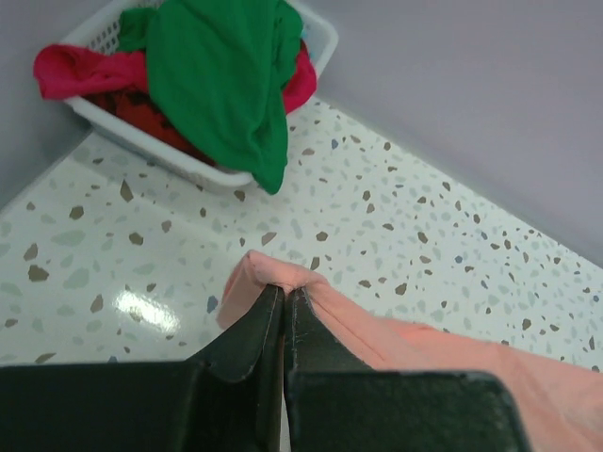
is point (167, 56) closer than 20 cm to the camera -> No
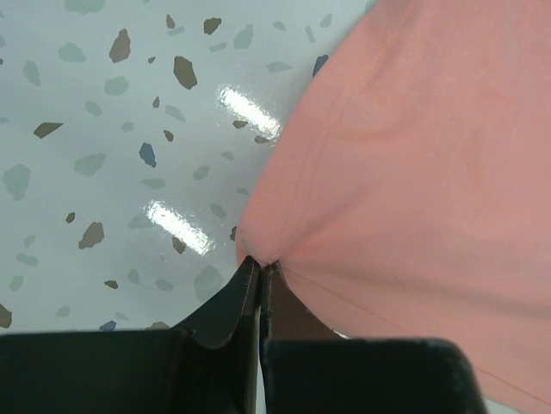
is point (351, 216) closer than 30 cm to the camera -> Yes
